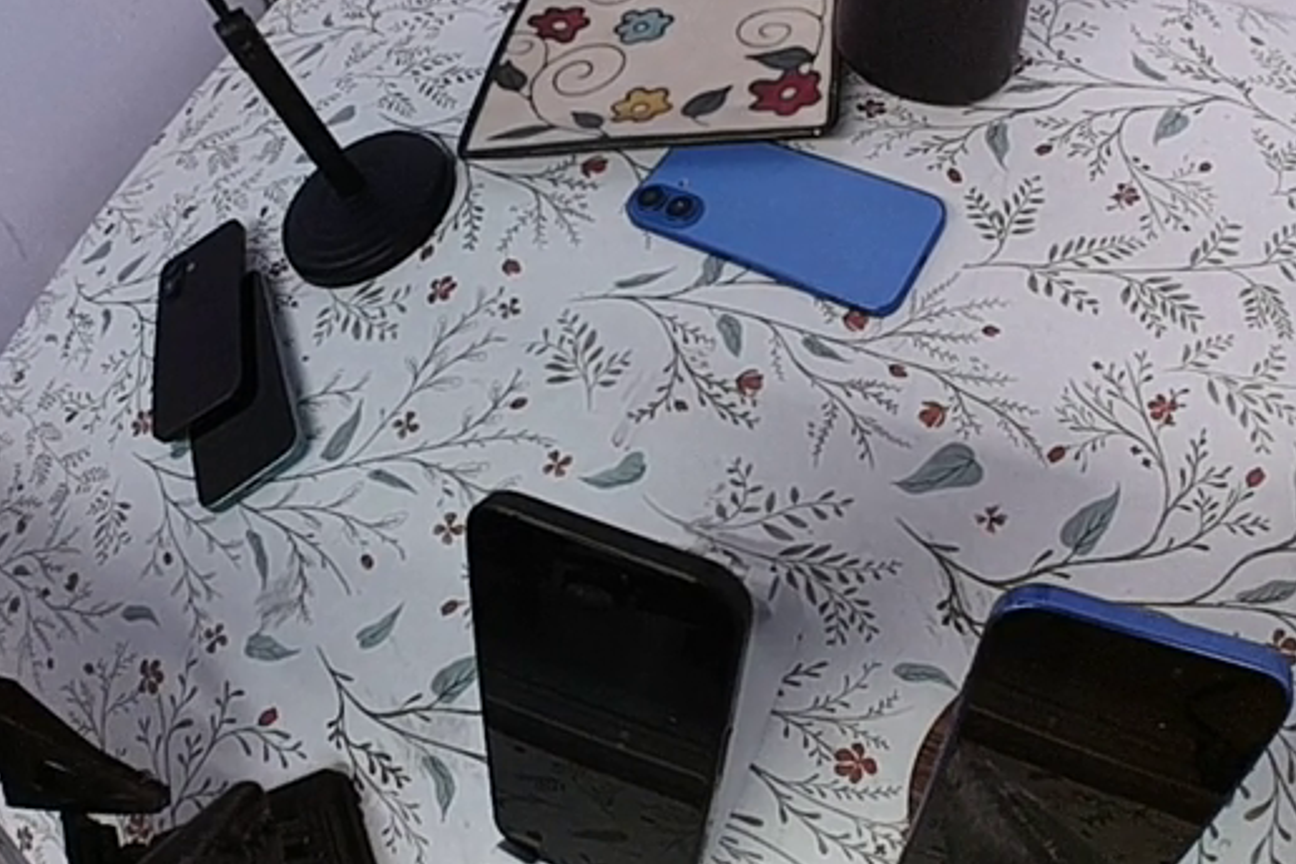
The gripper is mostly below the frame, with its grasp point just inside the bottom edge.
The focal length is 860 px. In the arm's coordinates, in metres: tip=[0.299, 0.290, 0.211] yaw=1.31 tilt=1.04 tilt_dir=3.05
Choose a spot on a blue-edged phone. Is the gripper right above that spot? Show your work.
Blue-edged phone: at (835, 232)
Going straight down, the gripper lands at: (787, 857)
Offset right in the picture ≈ 0.054 m
Offset up in the picture ≈ 0.255 m
Picture right, in the arm's axes = (cos(yaw), sin(yaw)) = (cos(1.31), sin(1.31)) = (0.258, 0.966)
Picture up, in the arm's axes = (-sin(yaw), cos(yaw)) = (-0.966, 0.258)
Move = offset right × picture right + offset up × picture up = 0.054 × (0.258, 0.966) + 0.255 × (-0.966, 0.258) = (-0.232, 0.118) m
Goal = tip + move = (0.299, 0.290) + (-0.232, 0.118) = (0.067, 0.408) m
Length of the move = √((-0.232)² + 0.118²) = 0.260 m
Lined up (within 0.02 m)? 0.260 ≥ 0.02, so no
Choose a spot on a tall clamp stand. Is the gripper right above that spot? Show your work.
Tall clamp stand: at (372, 202)
Going straight down, the gripper lands at: (787, 857)
Offset right in the picture ≈ -0.186 m
Offset up in the picture ≈ 0.341 m
Picture right, in the arm's axes = (cos(yaw), sin(yaw)) = (cos(1.31), sin(1.31)) = (0.258, 0.966)
Picture up, in the arm's axes = (-sin(yaw), cos(yaw)) = (-0.966, 0.258)
Move = offset right × picture right + offset up × picture up = -0.186 × (0.258, 0.966) + 0.341 × (-0.966, 0.258) = (-0.377, -0.092) m
Goal = tip + move = (0.299, 0.290) + (-0.377, -0.092) = (-0.078, 0.198) m
Length of the move = √((-0.377)² + (-0.092)²) = 0.388 m
Lined up (within 0.02 m)? 0.388 ≥ 0.02, so no
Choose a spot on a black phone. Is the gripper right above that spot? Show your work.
Black phone: at (199, 365)
Going straight down, the gripper lands at: (787, 857)
Offset right in the picture ≈ -0.289 m
Offset up in the picture ≈ 0.254 m
Picture right, in the arm's axes = (cos(yaw), sin(yaw)) = (cos(1.31), sin(1.31)) = (0.258, 0.966)
Picture up, in the arm's axes = (-sin(yaw), cos(yaw)) = (-0.966, 0.258)
Move = offset right × picture right + offset up × picture up = -0.289 × (0.258, 0.966) + 0.254 × (-0.966, 0.258) = (-0.320, -0.214) m
Goal = tip + move = (0.299, 0.290) + (-0.320, -0.214) = (-0.021, 0.076) m
Length of the move = √((-0.320)² + (-0.214)²) = 0.385 m
Lined up (within 0.02 m)? 0.385 ≥ 0.02, so no
